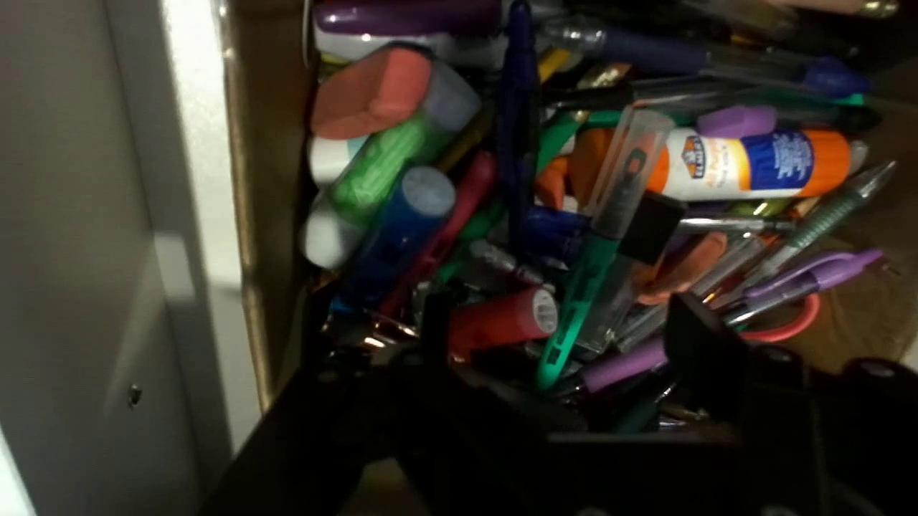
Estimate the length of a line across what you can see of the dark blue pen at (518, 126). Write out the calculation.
True size: about 1.2 cm
Edge pixels: (496, 126), (538, 127)
Apparent size = sqrt((538 - 496)^2 + (127 - 126)^2) = 42 px
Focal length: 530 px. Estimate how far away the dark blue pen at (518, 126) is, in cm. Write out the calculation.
Distance from the camera = focal length * true size / apparent size = 530 * 1.2 / 42 = 15.1 cm
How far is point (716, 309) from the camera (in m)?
0.206
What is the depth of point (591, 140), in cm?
17.5
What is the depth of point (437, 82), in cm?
14.7
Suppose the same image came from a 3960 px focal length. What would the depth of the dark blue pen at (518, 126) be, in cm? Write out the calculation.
Distance from the camera = focal length * true size / apparent size = 3960 * 1.2 / 42 = 113.1 cm
